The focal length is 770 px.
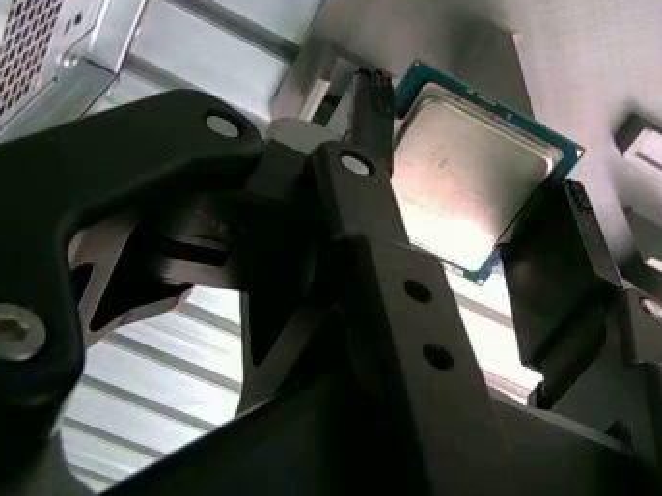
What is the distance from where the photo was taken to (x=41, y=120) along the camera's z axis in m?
0.291

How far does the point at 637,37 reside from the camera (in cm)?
30.8

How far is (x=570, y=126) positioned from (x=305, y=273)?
0.855 feet

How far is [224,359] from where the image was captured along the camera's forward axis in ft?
1.458

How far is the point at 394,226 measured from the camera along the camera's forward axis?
104mm

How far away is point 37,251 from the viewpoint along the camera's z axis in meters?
0.079

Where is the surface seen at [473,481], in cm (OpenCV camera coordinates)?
(1.3, 2.1, 6.9)

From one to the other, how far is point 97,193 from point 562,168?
9.9 cm

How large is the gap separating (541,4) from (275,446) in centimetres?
27.6

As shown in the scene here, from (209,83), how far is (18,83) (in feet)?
0.329

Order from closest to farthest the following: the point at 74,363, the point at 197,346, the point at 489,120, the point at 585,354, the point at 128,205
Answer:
the point at 74,363
the point at 128,205
the point at 585,354
the point at 489,120
the point at 197,346

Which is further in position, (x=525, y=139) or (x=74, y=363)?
(x=525, y=139)

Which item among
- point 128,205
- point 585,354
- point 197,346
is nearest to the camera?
point 128,205

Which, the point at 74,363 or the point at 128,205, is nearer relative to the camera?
the point at 74,363

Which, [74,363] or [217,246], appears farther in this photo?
[217,246]

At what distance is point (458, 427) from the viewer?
0.243 ft

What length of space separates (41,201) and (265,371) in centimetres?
3.8

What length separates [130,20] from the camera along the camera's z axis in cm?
32.7

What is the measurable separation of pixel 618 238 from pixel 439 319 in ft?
1.008

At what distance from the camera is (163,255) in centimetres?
11.1

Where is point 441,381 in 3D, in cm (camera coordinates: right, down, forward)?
(1.1, 1.4, 7.8)

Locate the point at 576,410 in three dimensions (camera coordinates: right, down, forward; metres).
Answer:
(0.036, 0.024, 0.111)

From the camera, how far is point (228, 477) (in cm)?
6.9
